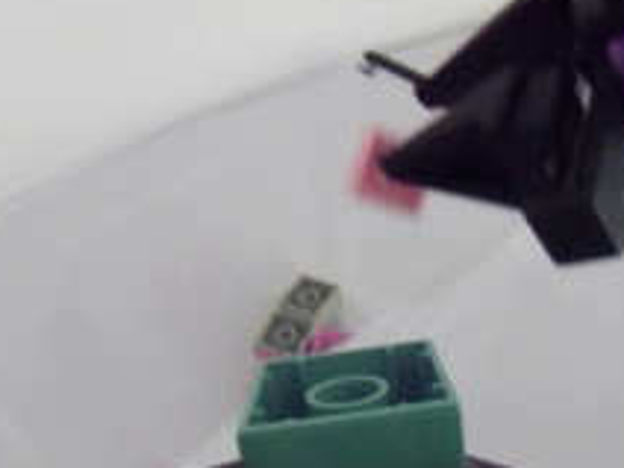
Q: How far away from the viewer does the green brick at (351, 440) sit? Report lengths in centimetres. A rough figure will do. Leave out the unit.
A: 9
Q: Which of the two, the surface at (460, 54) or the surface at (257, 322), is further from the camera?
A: surface at (257, 322)
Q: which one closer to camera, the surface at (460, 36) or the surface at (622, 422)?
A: surface at (622, 422)
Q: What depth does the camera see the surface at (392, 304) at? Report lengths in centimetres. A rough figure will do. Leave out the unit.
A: 46
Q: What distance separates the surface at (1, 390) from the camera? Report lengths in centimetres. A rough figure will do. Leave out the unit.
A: 37
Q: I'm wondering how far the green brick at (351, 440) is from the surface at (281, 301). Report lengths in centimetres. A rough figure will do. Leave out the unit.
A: 35
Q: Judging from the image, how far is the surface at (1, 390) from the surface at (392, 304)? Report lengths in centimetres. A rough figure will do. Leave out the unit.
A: 27
